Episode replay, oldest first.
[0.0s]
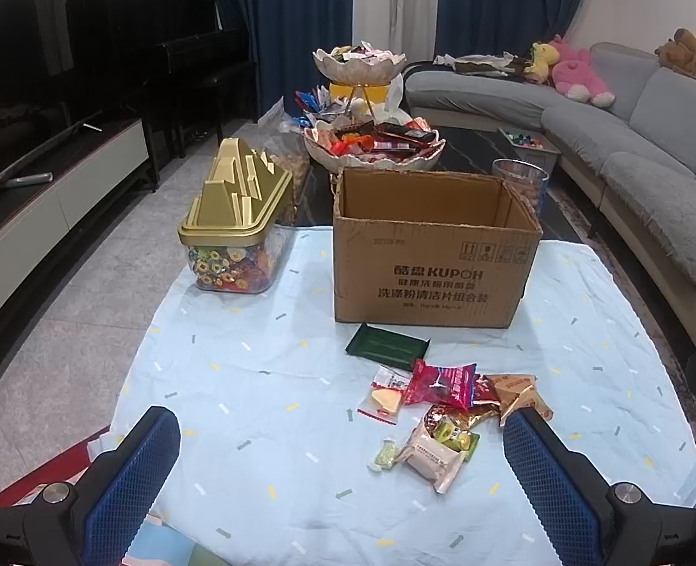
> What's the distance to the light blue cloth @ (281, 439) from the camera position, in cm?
37.1 cm.
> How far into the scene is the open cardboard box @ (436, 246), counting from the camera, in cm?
41.7 cm.
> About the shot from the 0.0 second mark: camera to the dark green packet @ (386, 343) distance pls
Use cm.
46.5 cm.
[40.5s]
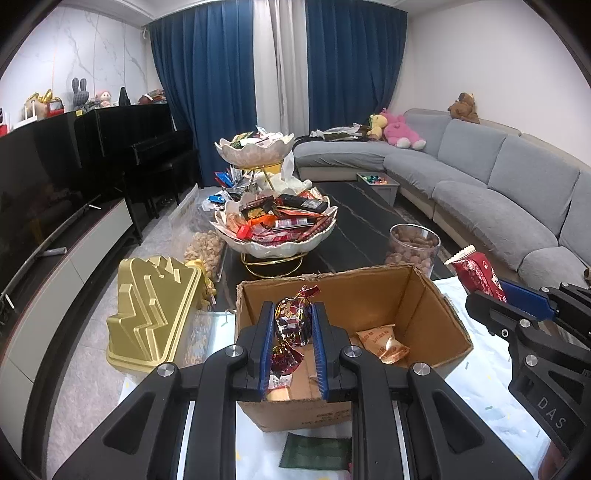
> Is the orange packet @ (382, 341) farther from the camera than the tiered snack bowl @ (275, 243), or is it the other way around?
The tiered snack bowl.
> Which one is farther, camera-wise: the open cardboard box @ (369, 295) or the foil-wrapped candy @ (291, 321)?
The open cardboard box.
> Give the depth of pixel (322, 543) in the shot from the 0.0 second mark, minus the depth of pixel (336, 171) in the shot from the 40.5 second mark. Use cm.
-149.7 cm.
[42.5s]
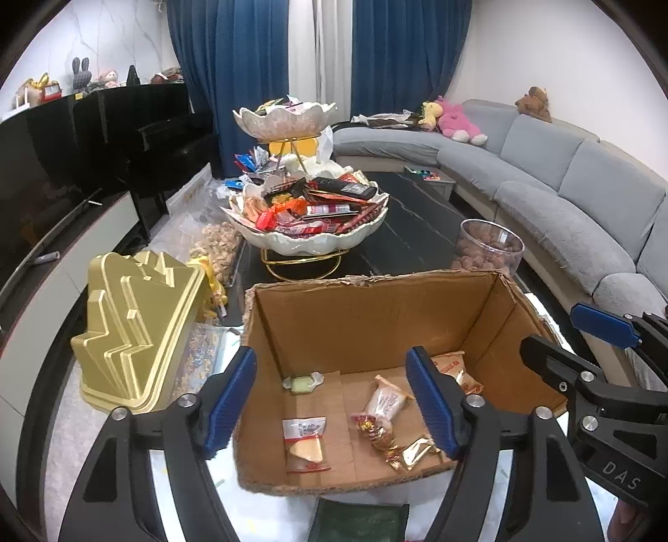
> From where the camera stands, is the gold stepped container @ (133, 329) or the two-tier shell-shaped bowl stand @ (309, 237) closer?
The gold stepped container.
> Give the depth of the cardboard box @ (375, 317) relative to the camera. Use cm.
22.8 cm.
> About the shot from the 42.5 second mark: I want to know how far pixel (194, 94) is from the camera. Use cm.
171.6 cm.
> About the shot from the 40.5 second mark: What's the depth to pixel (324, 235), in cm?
45.4 cm.
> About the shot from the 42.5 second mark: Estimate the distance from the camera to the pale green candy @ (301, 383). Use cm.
26.9 cm.
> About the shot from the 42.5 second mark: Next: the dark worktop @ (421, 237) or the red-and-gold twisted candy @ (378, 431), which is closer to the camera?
The red-and-gold twisted candy.
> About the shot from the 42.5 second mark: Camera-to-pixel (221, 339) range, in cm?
33.7 cm.
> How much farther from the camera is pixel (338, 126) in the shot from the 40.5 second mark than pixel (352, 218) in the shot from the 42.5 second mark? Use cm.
191.3 cm.
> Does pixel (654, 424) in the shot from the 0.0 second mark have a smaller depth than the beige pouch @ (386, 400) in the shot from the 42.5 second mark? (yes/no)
No.
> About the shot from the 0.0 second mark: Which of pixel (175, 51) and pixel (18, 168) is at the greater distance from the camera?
Pixel (175, 51).
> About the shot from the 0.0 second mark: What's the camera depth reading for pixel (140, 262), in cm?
132.1 cm.
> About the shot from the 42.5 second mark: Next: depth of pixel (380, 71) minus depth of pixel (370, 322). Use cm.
155.5 cm.
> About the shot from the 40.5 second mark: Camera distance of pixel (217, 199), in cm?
67.9 cm.
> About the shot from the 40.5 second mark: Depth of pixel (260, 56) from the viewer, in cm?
171.2 cm.
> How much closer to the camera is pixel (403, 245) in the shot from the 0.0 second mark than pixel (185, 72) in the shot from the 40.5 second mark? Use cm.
127.8 cm.
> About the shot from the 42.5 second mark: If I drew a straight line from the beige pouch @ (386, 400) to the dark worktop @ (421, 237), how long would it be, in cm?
40.7 cm.
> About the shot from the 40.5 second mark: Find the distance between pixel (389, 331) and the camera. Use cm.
30.3 cm.
